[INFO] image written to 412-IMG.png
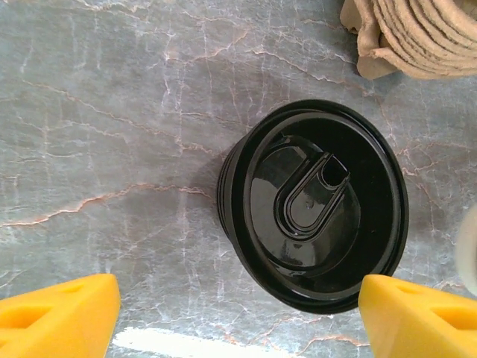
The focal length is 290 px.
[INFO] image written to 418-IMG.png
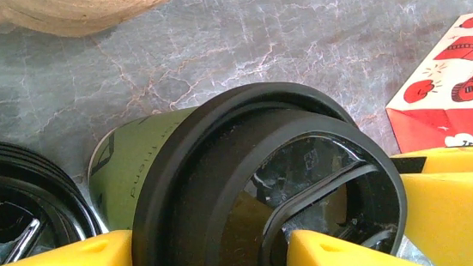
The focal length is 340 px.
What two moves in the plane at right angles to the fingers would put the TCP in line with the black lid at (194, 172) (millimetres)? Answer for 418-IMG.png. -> The offset is 5 millimeters to the left and 21 millimeters up.
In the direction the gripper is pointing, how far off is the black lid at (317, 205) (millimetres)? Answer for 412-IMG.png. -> 69 millimeters along the approach axis.
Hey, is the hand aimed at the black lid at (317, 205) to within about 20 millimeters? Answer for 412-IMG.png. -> no
